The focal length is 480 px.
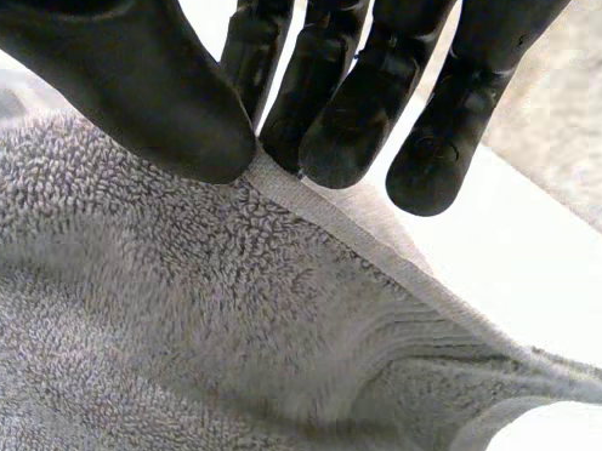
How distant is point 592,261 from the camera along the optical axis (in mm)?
525

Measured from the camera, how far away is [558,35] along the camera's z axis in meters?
0.569

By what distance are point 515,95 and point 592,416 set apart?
404mm

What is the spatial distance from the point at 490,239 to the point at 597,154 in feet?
0.690

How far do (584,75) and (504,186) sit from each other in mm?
152

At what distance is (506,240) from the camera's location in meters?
0.483

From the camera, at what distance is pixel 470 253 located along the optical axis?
0.442 meters

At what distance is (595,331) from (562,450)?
0.488ft

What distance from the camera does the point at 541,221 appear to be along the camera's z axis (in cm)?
54.8

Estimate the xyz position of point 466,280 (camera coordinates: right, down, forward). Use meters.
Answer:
(0.140, 0.047, 0.413)

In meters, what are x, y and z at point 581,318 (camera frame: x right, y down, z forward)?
(0.249, 0.082, 0.436)

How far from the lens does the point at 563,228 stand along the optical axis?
558 mm

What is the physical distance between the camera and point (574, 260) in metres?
0.511

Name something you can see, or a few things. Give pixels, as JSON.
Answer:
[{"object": "cloth", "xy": [109, 335]}]

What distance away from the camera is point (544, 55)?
1.911 feet
